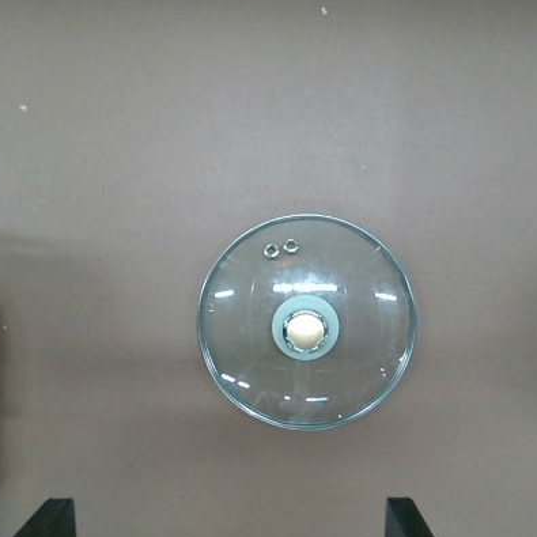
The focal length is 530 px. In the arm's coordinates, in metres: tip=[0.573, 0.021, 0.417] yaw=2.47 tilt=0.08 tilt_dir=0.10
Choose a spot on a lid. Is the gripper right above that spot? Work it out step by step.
Lid: at (307, 312)
Spot straight below the gripper: (278, 311)
Gap right in the image ≈ 0.031 m
Gap up in the image ≈ 0.000 m
Image right, in the arm's axes = (cos(yaw), sin(yaw)) = (cos(2.47), sin(2.47)) = (-0.783, 0.622)
Image up, in the arm's axes = (-sin(yaw), cos(yaw)) = (-0.622, -0.783)
Move = gap right * image right + gap up * image up = 0.031 * (-0.783, 0.622) + 0.000 * (-0.622, -0.783) = (-0.024, 0.019) m
New position = tip + move = (0.573, 0.021) + (-0.024, 0.019) = (0.549, 0.040) m
Distance to move = sqrt((-0.024)^2 + 0.019^2) = 0.031 m
Lined up (within 0.02 m)? 0.031 >= 0.02, so no
